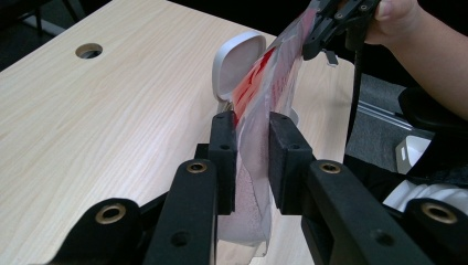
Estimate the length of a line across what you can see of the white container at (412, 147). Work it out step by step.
True size ≈ 17.2 cm
Edges: (397, 165), (420, 138)
Size in pixels = √((420 − 397)² + (165 − 138)²) = 35 px
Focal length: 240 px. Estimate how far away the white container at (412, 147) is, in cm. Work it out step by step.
Distance from the camera = focal length × true size ÷ size in pixels = 240 × 17.2 ÷ 35 = 117.9 cm
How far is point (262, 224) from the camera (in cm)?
10.2
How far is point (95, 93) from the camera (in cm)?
41.1
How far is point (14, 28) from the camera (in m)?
1.39
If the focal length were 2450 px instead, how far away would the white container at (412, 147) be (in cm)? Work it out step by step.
Distance from the camera = focal length × true size ÷ size in pixels = 2450 × 17.2 ÷ 35 = 1204.0 cm
